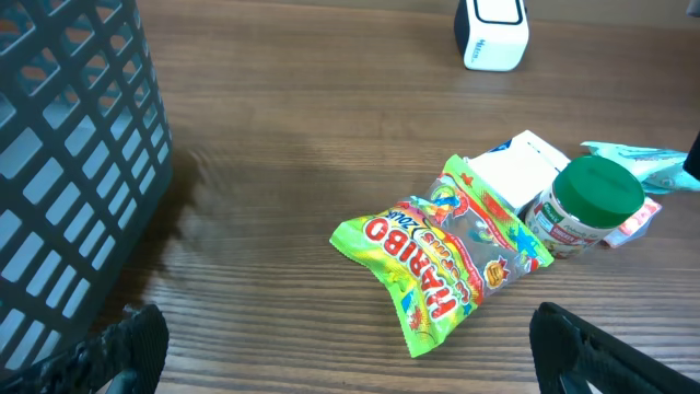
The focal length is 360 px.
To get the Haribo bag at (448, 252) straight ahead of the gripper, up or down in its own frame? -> Move down.
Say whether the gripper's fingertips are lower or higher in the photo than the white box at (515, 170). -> The gripper's fingertips are lower in the photo.
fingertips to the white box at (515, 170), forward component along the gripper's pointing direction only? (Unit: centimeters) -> Around 29.4 cm to go.
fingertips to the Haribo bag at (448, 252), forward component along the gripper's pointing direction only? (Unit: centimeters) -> Around 17.7 cm to go.
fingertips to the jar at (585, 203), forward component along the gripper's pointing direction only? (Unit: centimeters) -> Around 19.7 cm to go.
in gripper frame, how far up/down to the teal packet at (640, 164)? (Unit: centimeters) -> You'd move 6.6 cm down.
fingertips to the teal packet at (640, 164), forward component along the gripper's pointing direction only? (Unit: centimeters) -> Around 29.4 cm to go.
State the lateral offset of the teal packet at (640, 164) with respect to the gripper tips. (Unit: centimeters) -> About 31.8 cm right, I think.
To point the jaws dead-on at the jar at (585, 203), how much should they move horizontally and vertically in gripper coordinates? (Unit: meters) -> The sideways and vertical offset from the gripper's axis to the jar at (585, 203) is 0.199 m right and 0.063 m down.
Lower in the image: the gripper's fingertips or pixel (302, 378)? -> In the image, pixel (302, 378) appears lower than the gripper's fingertips.
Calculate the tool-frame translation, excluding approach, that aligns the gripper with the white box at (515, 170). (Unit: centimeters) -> Move the gripper 18.0 cm right and 7.2 cm down.
